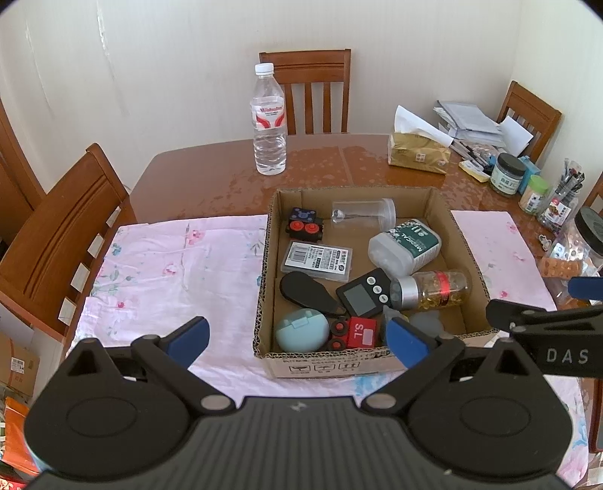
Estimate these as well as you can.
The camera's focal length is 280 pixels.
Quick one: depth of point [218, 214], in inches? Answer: 18.7 inches
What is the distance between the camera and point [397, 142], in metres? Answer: 0.524 metres
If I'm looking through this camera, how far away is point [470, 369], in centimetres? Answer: 7.9 centimetres
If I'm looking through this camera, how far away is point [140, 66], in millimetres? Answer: 915 millimetres
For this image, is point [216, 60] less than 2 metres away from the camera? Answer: Yes
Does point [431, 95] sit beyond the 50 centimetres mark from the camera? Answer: Yes
